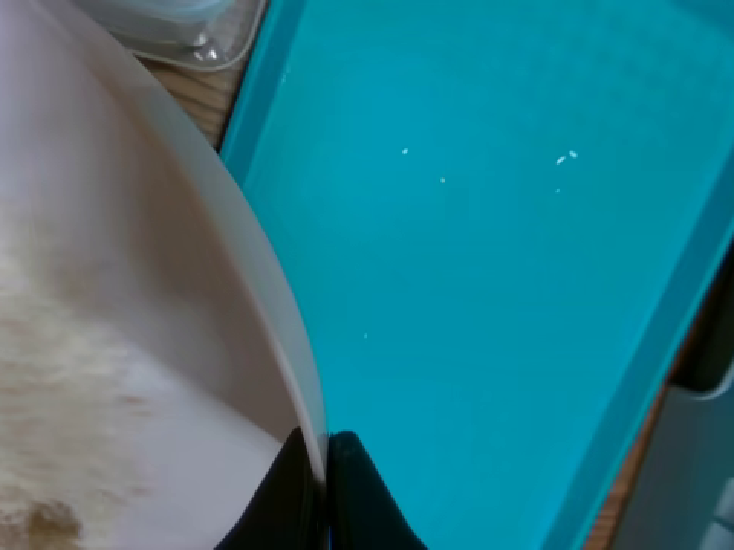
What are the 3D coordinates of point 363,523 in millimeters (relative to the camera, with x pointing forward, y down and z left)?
(60, 30, 1)

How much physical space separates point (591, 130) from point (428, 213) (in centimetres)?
10.6

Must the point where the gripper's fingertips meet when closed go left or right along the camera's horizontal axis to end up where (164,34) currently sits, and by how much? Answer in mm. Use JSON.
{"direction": "left", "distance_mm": 84}

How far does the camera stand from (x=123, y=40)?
0.713 ft

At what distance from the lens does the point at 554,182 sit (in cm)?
29.4

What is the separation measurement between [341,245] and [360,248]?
1.0 cm

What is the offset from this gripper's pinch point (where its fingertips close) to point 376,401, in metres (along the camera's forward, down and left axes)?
(0.200, 0.041, -0.015)

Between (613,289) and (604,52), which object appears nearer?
(604,52)

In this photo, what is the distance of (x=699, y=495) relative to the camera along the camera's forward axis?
0.329 meters

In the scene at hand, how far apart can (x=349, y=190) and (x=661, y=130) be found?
0.191 meters

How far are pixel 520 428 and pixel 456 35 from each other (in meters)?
0.238

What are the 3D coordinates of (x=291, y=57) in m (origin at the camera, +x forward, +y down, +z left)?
(0.240, -0.106, 0.037)

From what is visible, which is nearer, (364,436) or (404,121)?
(404,121)

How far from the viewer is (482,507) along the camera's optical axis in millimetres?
335

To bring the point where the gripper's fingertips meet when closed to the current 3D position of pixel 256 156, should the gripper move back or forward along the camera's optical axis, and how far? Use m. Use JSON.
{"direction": "forward", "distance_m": 0.150}

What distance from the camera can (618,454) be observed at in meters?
0.339

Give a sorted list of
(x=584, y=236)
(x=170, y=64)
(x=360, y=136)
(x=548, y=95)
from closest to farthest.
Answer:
1. (x=170, y=64)
2. (x=360, y=136)
3. (x=548, y=95)
4. (x=584, y=236)

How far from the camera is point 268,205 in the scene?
25.3 centimetres

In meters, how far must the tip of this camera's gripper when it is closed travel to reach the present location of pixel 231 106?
0.193

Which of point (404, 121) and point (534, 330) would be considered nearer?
point (404, 121)

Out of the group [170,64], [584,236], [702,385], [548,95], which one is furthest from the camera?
[702,385]

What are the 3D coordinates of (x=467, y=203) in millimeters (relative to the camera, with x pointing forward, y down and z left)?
(283, -40, -55)

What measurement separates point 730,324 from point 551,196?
0.152 metres

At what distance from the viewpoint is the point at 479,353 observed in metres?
0.306

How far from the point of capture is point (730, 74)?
309mm

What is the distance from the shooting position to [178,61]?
0.225 m
